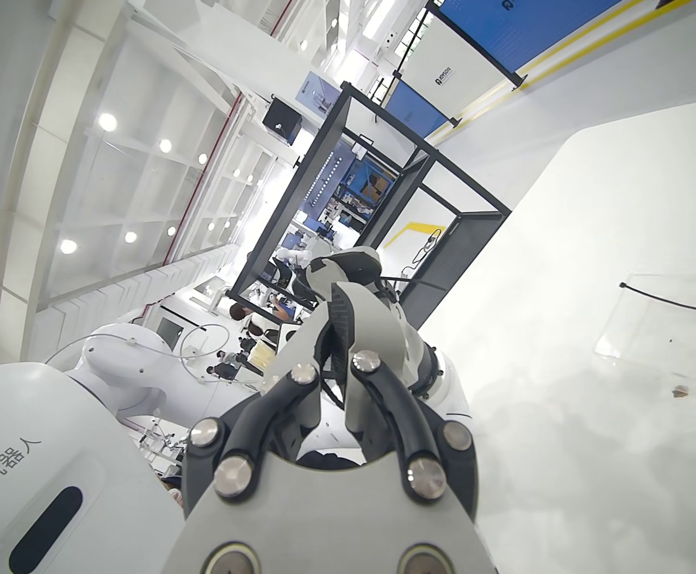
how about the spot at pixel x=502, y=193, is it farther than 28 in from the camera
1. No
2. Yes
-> 2. Yes
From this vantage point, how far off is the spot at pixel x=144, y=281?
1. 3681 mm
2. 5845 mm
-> 1. 3681 mm
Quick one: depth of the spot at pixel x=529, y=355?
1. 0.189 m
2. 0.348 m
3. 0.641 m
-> 2. 0.348 m
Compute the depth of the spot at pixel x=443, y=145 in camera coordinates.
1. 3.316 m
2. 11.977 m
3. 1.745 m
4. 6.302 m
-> 1. 3.316 m
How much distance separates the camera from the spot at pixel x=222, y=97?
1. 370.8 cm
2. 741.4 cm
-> 1. 370.8 cm
